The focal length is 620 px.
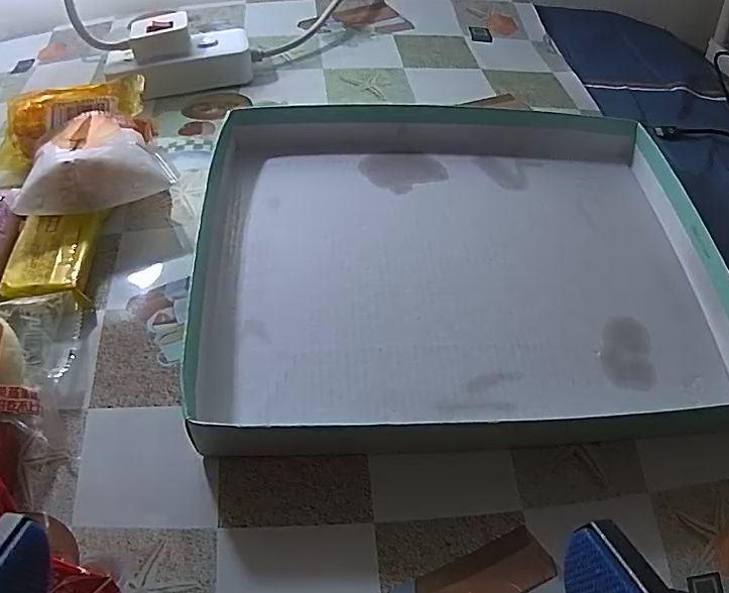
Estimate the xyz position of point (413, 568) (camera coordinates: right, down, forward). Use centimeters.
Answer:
(2.2, 10.9, 23.3)

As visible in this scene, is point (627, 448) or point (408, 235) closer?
point (627, 448)

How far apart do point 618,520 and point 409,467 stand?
0.100 m

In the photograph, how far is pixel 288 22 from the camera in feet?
1.718

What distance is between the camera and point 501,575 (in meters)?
0.232

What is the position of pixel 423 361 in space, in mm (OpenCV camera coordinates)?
(29, 31, 298)

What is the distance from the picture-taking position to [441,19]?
540 mm

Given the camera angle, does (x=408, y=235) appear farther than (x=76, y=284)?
Yes

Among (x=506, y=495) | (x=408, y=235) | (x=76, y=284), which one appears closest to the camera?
(x=506, y=495)

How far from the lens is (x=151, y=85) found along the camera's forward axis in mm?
437

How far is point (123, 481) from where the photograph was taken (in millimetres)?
250

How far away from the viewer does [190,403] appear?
0.253 meters

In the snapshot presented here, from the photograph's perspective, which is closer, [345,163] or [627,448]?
[627,448]

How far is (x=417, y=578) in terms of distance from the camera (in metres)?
0.230

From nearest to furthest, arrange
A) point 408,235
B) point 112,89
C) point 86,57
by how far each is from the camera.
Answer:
1. point 408,235
2. point 112,89
3. point 86,57

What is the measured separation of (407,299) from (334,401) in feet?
0.238

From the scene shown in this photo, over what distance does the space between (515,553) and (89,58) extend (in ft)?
1.702

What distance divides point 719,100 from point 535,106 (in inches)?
8.58

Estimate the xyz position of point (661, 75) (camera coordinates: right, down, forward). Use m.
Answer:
(0.287, -0.213, 0.518)

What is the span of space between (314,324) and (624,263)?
190 millimetres

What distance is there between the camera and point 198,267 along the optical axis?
0.300 meters

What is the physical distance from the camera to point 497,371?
0.295 m

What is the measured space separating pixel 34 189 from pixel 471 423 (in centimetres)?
26.2
